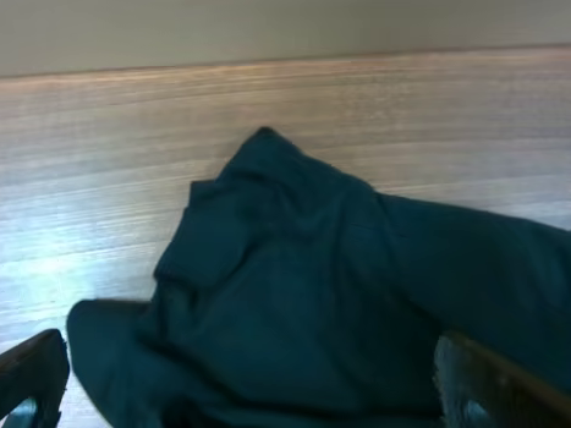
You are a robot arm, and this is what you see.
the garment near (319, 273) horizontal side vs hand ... Right.
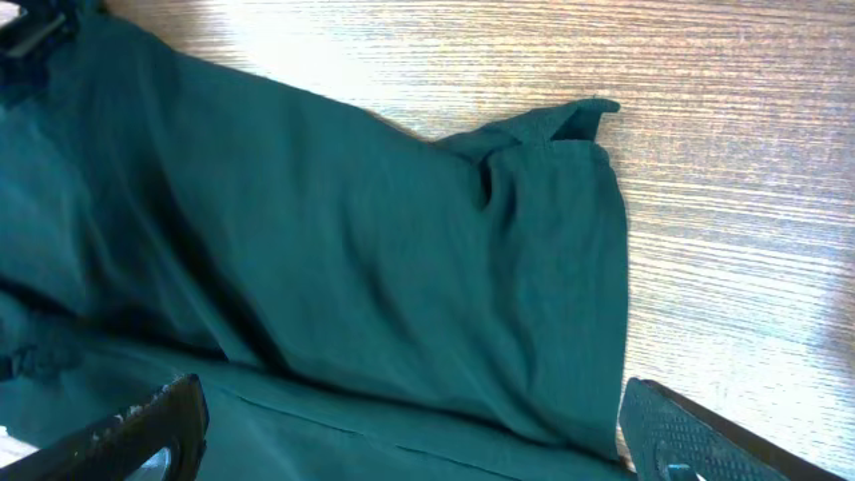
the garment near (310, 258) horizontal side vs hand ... Left.
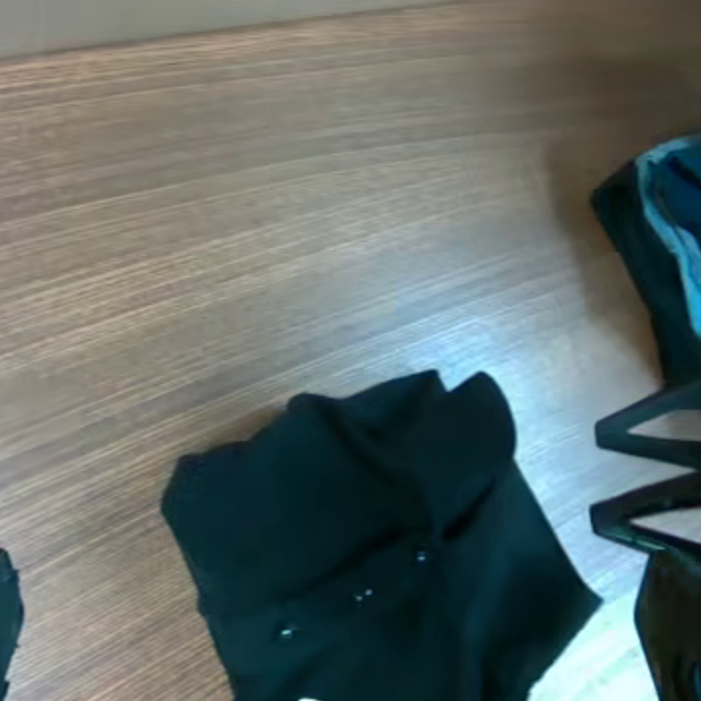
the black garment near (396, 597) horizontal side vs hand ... Right.
